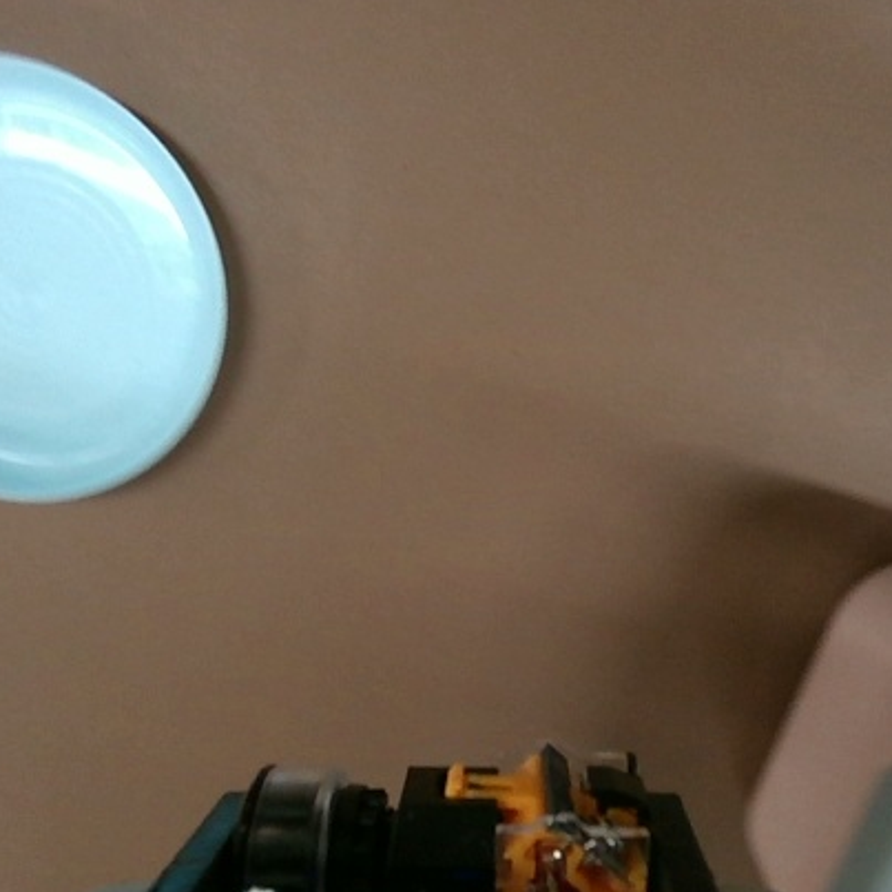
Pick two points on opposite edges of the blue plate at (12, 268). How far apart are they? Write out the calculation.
Real size ~ 18.7 cm
Opposite edges: (7, 56), (7, 499)
Size in pixels = 499 - 56 = 443 px
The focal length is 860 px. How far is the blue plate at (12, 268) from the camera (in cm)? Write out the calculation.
Distance from the camera = focal length * real size / size in pixels = 860 * 18.7 / 443 = 36.3 cm
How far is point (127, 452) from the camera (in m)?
0.396
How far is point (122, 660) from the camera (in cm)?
43.2
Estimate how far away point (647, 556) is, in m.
0.436
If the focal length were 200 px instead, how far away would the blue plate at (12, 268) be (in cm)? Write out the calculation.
Distance from the camera = focal length * real size / size in pixels = 200 * 18.7 / 443 = 8.4 cm
